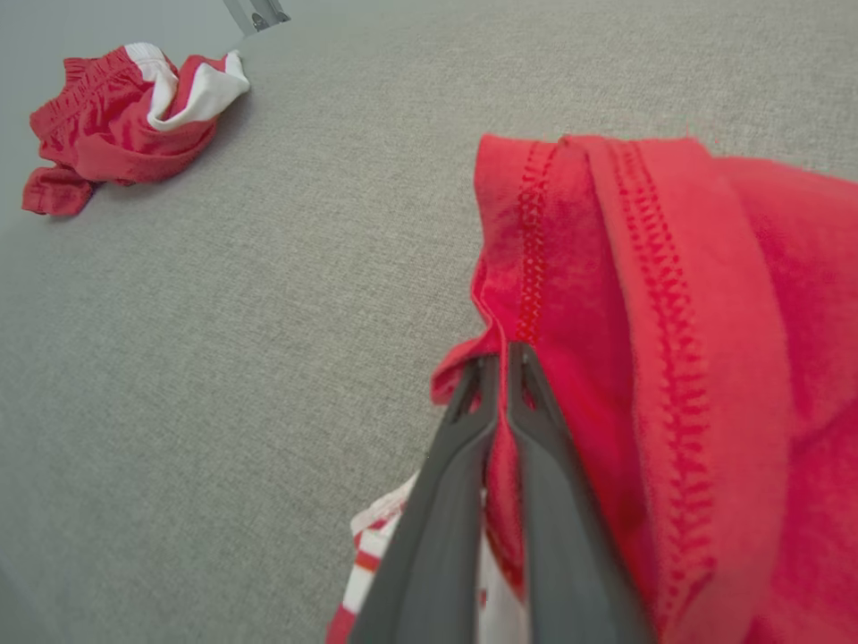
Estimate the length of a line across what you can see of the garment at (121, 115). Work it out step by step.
Actual size ~ 15.4 cm
Endpoints: (39, 149), (241, 68)
Apparent size = sqrt((241 - 39)**2 + (149 - 68)**2) = 218 px
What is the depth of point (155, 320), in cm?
21.3
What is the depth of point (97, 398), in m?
0.200
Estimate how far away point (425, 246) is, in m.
0.186
